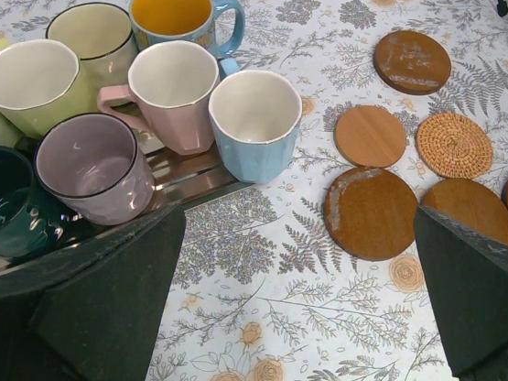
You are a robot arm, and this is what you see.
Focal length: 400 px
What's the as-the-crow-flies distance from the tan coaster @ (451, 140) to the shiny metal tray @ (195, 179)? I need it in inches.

12.5

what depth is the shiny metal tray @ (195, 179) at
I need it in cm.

44.1

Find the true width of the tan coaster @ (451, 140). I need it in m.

0.098

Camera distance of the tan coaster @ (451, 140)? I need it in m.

0.499

